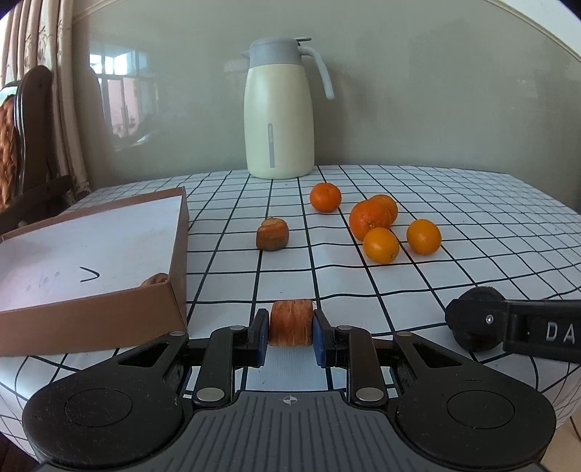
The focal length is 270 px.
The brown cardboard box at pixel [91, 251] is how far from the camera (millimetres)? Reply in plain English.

Around 267mm.

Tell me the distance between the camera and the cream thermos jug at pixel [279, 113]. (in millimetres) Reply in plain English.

About 425mm.

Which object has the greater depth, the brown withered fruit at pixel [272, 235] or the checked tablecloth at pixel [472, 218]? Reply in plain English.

The checked tablecloth lies farther out.

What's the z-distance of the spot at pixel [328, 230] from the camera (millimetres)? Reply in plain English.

It's about 297mm away.

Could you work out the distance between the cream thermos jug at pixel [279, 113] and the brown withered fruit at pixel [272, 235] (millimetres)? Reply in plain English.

About 281mm apart.

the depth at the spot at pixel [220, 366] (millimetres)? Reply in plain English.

Somewhere near 73mm.

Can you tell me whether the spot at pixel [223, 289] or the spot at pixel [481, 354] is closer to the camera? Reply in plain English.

The spot at pixel [481, 354] is closest.

